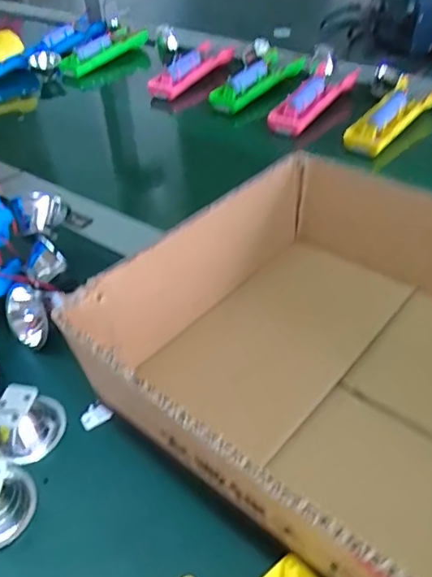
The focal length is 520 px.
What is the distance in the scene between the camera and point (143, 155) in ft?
3.523

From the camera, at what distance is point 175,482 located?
28.1cm

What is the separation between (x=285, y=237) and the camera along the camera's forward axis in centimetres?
38.9

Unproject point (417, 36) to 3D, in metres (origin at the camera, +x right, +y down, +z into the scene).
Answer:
(0.260, -0.324, 0.689)

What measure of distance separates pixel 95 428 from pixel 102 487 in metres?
0.038

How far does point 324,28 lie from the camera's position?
0.764 meters

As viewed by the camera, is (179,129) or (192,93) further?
(179,129)

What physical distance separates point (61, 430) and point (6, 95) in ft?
1.992

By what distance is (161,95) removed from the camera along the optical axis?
656mm

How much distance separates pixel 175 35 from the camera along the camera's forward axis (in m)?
0.785

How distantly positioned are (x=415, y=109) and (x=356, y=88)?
96 millimetres

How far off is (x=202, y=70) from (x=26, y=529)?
0.584 metres

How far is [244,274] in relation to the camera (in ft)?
1.205

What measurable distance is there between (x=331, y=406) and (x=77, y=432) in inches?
5.93

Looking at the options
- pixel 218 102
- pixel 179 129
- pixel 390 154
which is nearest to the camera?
pixel 390 154

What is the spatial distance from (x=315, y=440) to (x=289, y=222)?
0.165 m

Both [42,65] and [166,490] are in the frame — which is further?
[42,65]

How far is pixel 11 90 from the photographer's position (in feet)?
2.469

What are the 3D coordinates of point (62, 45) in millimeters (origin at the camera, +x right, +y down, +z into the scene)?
(-226, -356, 778)

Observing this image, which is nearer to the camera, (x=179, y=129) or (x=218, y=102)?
(x=218, y=102)

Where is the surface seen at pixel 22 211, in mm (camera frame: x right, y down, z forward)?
(-136, -54, 371)

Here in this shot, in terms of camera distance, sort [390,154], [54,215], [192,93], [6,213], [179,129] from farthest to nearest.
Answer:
[179,129]
[192,93]
[390,154]
[54,215]
[6,213]

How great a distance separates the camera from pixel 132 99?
0.885 m
